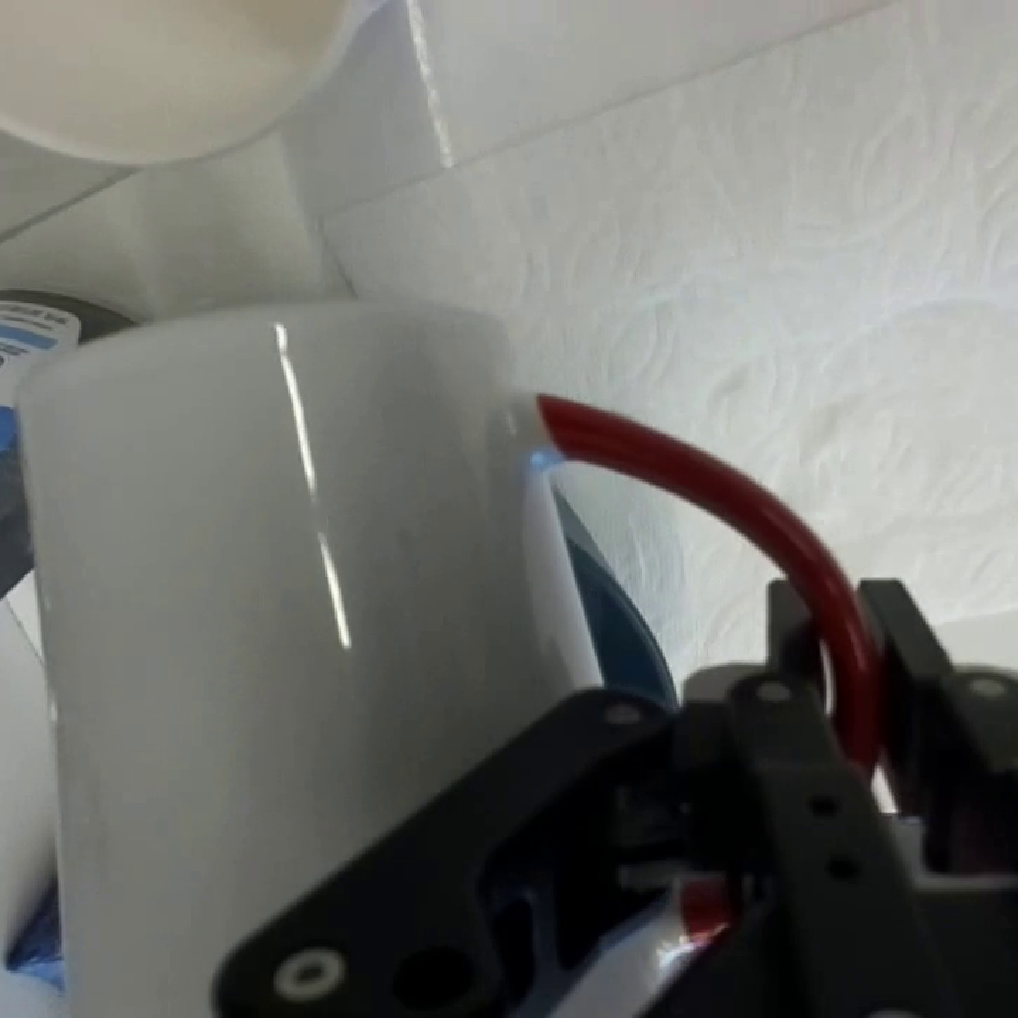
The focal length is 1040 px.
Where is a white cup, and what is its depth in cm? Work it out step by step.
Pixel: (313, 619)
Endpoints: (48, 676), (585, 630)
Size in the image = sqrt((585 - 48)^2 + (676 - 630)^2) = 539 px
True size ≈ 7.1 cm
Depth = focal length * true size / size in the image = 1040 * 7.1 / 539 = 13.7 cm
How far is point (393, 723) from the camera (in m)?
0.130
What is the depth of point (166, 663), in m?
0.126
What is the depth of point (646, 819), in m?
0.117
